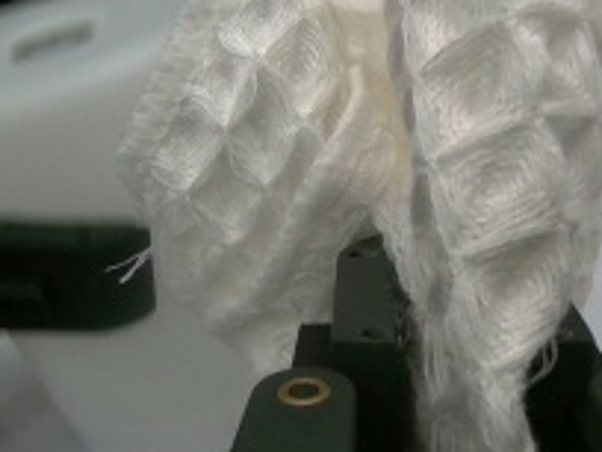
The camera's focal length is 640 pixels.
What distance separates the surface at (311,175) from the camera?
9.4 cm

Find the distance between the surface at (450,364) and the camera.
7.6 cm

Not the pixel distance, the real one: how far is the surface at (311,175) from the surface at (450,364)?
3.4 cm

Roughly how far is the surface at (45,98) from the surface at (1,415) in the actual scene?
18.0 cm

